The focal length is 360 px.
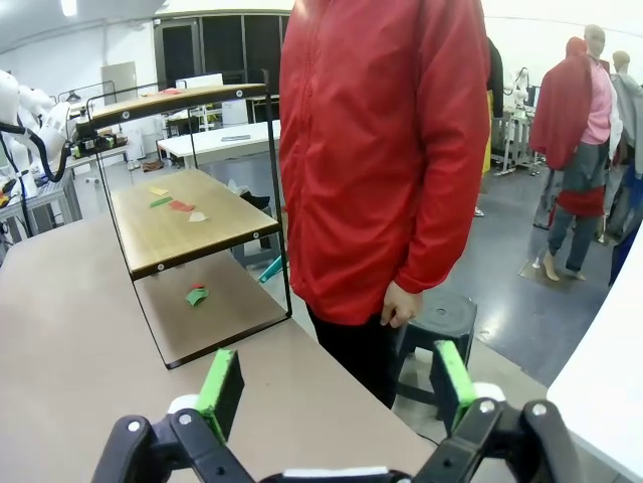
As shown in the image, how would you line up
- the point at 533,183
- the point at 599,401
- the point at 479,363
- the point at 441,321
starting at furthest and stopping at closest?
the point at 533,183
the point at 479,363
the point at 441,321
the point at 599,401

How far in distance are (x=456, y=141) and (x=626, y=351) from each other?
439 millimetres

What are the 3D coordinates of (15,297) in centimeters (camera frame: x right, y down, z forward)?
(-69.6, 10.3, 60.4)

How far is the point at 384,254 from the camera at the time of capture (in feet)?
1.966

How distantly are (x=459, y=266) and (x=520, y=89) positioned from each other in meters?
3.097

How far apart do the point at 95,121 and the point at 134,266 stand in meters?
0.176

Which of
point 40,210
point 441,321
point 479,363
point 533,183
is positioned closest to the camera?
point 441,321

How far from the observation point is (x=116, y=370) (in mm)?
451

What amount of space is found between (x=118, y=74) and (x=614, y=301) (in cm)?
671.8

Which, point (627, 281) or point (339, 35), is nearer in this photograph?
point (339, 35)

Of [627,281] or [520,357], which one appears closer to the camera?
[627,281]

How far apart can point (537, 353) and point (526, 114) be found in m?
3.498

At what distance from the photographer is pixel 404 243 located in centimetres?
60.7

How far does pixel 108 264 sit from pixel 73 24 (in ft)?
19.772

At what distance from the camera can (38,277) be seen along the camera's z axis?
0.683 m

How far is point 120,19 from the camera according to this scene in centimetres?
435.1

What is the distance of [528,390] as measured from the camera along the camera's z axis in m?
1.342

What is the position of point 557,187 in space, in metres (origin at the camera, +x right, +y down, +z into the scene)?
(1.836, -0.502, 2.384)

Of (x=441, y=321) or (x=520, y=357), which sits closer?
(x=441, y=321)

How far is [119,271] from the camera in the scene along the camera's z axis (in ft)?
2.300

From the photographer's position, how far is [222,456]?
0.264 feet

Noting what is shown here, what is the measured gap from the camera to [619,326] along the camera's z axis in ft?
1.531

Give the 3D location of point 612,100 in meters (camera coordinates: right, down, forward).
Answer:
(1.675, -0.875, 1.461)
